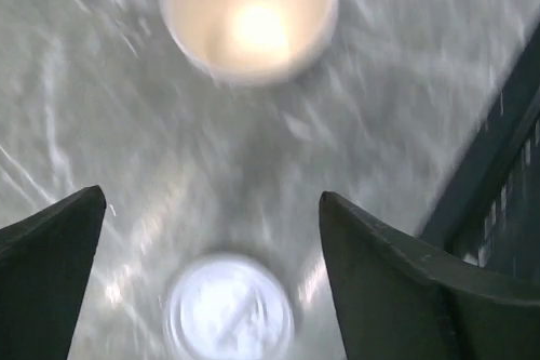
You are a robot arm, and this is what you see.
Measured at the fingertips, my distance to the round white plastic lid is 19 cm.
